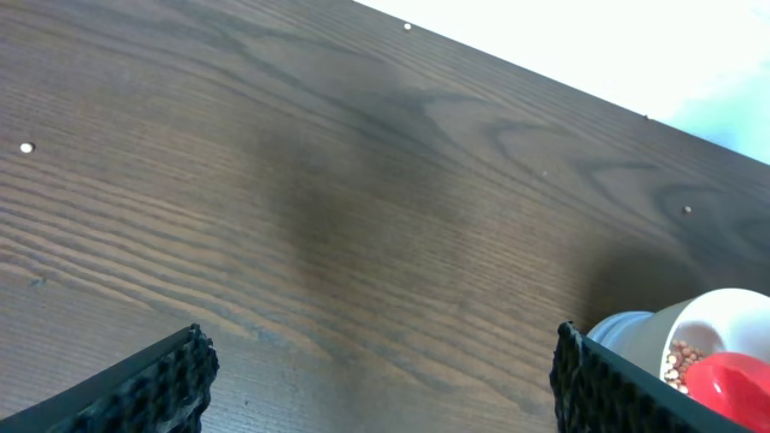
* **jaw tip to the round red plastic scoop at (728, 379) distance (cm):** 30.6
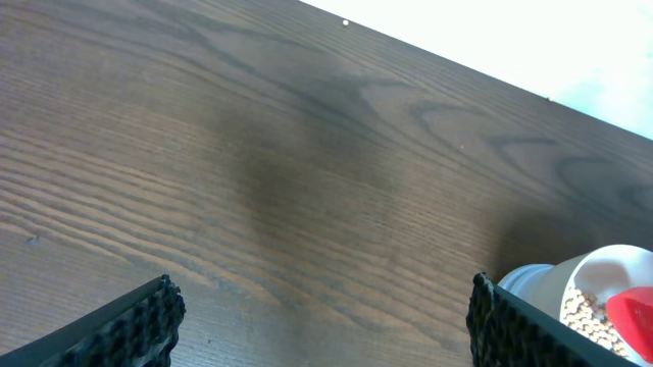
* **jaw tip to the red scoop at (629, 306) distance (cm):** 29.3
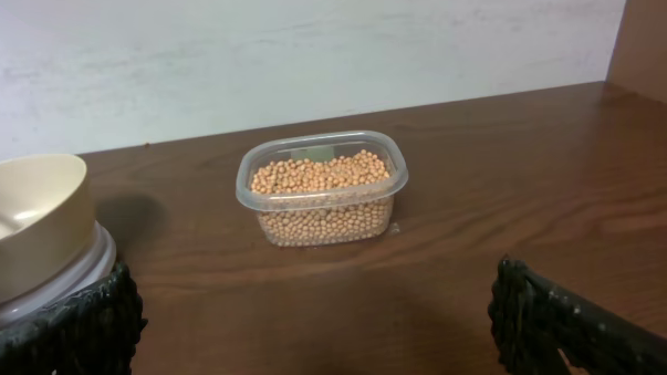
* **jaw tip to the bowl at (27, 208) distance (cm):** 40.7
